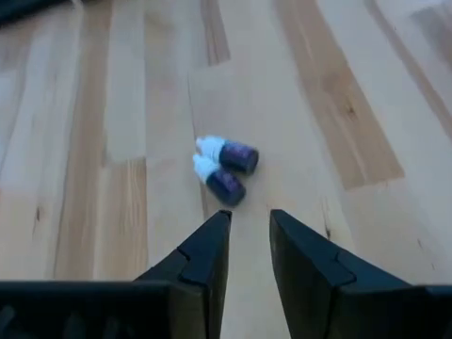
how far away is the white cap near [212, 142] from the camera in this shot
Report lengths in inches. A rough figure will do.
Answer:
around 9 inches
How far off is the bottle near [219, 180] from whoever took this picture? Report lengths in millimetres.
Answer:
around 206 millimetres
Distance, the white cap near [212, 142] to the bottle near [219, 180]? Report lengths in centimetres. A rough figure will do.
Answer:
around 3 centimetres
